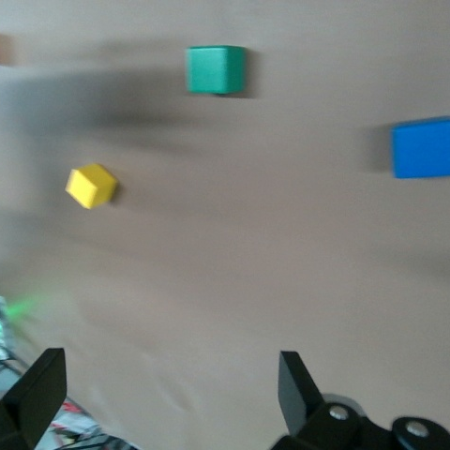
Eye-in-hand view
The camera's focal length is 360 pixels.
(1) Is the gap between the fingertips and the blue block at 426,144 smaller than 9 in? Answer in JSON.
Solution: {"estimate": false}
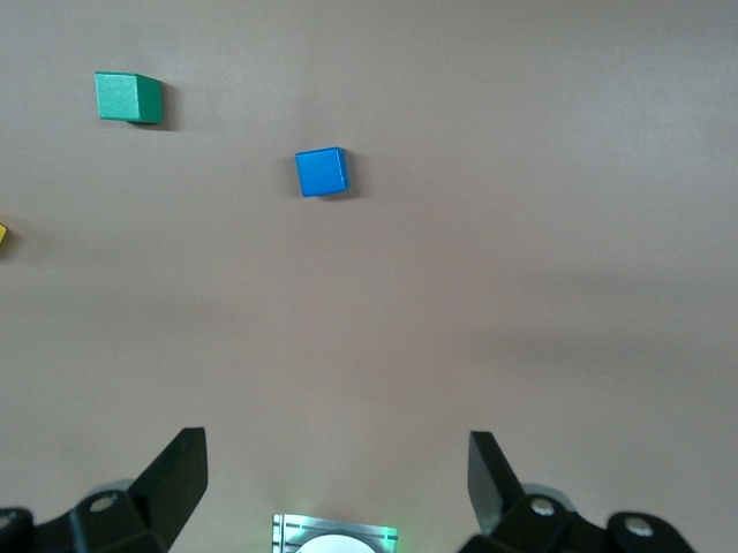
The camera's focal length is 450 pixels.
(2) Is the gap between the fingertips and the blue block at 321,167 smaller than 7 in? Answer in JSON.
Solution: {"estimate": false}
